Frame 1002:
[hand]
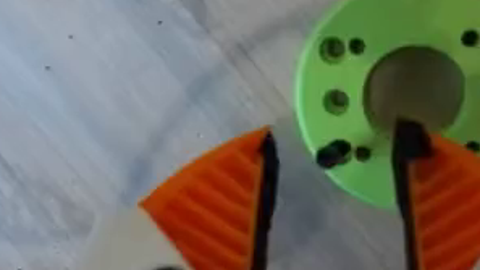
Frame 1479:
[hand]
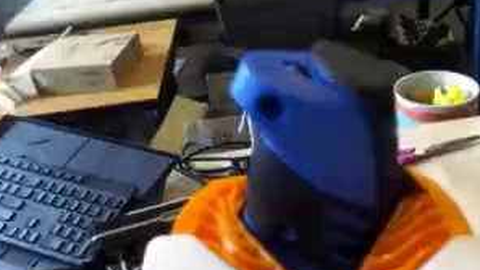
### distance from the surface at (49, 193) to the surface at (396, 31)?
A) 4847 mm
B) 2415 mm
B

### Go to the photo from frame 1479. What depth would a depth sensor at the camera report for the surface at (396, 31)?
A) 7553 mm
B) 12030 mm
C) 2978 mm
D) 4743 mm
C

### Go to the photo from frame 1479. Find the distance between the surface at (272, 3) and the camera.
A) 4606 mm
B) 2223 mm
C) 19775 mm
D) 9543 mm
B

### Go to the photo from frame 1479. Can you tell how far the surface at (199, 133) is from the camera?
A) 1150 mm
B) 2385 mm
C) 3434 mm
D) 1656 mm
A

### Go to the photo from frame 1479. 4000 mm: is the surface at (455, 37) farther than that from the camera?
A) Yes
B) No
B

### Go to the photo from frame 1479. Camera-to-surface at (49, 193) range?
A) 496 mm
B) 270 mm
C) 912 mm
C

